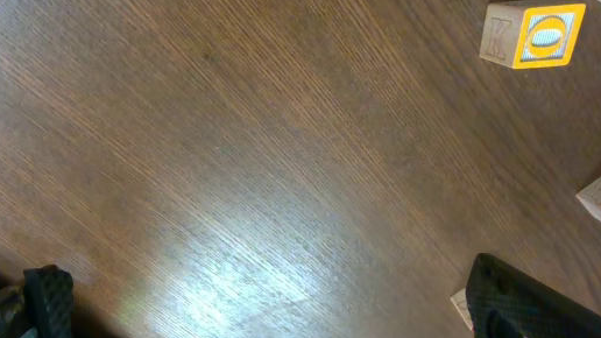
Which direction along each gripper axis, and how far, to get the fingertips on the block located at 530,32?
136 mm to the right; 43 mm up; 124 mm forward.
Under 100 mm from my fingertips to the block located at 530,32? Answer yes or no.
No.
